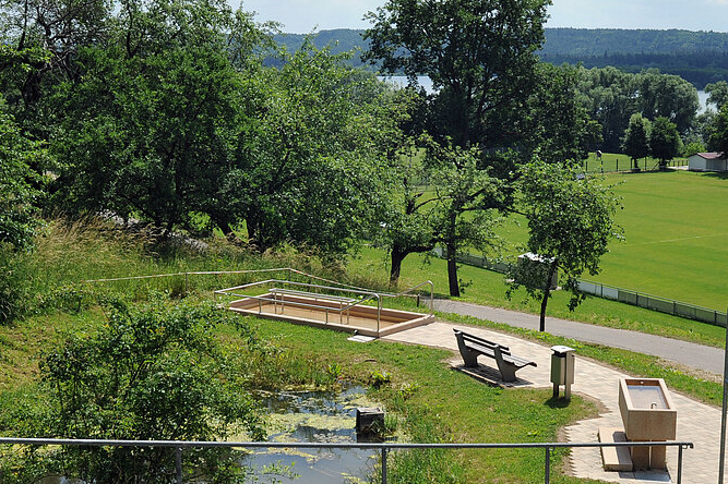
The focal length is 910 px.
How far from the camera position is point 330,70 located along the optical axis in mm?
39652

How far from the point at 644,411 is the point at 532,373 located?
5.64 meters

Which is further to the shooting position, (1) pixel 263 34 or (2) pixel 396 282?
(1) pixel 263 34

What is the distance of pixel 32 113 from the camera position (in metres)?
33.3

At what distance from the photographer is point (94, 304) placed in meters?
21.4

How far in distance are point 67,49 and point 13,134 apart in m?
14.6

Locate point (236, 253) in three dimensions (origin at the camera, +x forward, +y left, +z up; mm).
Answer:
(28548, 3886, -365)

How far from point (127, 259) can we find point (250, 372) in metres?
8.13

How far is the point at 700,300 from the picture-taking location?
44.6m

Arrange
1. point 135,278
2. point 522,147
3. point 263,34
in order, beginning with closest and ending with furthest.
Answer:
1. point 135,278
2. point 263,34
3. point 522,147

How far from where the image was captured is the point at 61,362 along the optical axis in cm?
1217

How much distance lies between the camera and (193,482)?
40.1 feet

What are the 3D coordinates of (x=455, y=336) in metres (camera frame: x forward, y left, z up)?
(19.86, -2.01, -2.07)

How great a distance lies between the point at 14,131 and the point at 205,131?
25.6 ft

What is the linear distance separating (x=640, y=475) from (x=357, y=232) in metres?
19.6

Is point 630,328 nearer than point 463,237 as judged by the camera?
Yes

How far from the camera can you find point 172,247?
2763cm

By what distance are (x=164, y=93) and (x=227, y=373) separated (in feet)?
61.5

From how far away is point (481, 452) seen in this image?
46.4 feet

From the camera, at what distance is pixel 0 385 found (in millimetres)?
17145

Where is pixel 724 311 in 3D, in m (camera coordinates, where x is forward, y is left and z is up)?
(39.45, -16.06, -3.08)

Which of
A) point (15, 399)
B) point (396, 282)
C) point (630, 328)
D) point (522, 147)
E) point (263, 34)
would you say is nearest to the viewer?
point (15, 399)
